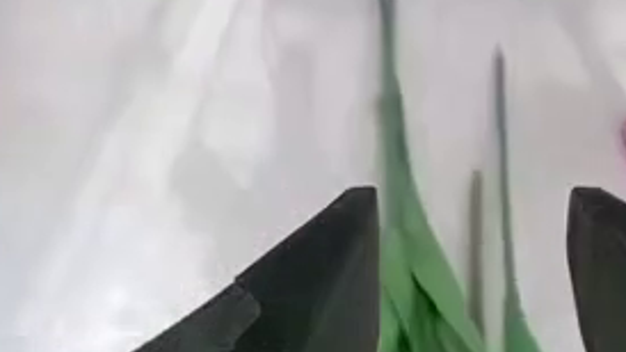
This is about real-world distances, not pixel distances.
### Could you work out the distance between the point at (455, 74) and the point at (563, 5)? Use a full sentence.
The estimated distance from the point at (563, 5) to the point at (455, 74) is 12.9 cm.

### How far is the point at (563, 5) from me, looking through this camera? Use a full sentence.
Seen from the camera, the point at (563, 5) lies at a depth of 48.3 cm.

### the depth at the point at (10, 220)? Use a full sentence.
The picture puts the point at (10, 220) at a depth of 30.0 cm.

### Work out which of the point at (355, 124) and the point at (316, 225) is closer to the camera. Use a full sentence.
Of the point at (355, 124) and the point at (316, 225), the shallower in depth is the point at (316, 225).

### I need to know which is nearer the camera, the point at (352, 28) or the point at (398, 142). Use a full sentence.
In the depth comparison of the point at (352, 28) and the point at (398, 142), the closer one is the point at (398, 142).

